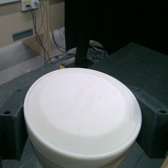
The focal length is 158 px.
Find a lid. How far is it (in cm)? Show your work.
Pixel: (82, 108)
Endpoints: (24, 112), (140, 112)
Size in pixels = 140 − 24 = 116 px
Physical size ≈ 5.5 cm
Distance = focal length × physical size ÷ size in pixels = 158 × 5.5 ÷ 116 = 7.5 cm
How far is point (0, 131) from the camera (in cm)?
7.2
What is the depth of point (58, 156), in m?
0.060
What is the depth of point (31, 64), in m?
1.866
